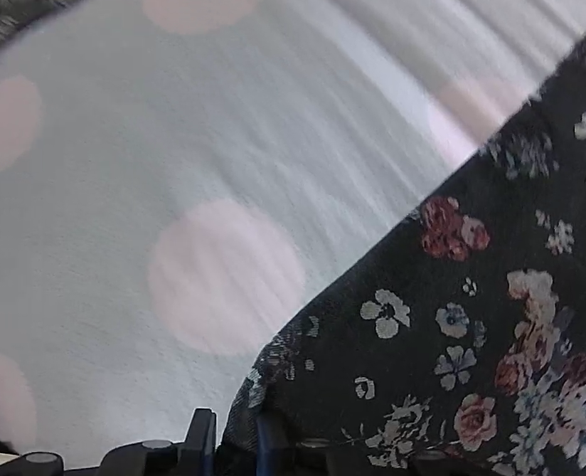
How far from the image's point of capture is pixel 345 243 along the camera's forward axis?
0.238 m

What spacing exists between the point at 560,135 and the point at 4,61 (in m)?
0.324

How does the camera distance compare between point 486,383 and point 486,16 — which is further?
point 486,16

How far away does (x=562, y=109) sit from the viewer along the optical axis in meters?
0.235

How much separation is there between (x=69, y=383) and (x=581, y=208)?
0.260 m

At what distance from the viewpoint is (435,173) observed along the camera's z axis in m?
0.239

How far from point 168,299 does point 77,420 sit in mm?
77

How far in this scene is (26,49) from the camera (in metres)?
0.291

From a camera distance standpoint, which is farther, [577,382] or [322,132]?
[322,132]

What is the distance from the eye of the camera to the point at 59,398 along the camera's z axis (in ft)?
0.779

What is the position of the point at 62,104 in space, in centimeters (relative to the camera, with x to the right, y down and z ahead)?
(-13.1, -8.1, 27.9)

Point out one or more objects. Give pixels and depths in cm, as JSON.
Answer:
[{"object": "polka-dot bedsheet", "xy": [208, 161], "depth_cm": 26.0}]

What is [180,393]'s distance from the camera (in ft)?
0.758

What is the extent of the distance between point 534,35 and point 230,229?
0.193 metres

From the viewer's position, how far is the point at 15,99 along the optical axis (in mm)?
281

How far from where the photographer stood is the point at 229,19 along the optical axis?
28.1 centimetres

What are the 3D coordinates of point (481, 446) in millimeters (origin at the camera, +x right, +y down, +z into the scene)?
(78, 82, 194)

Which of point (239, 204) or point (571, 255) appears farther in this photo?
point (239, 204)
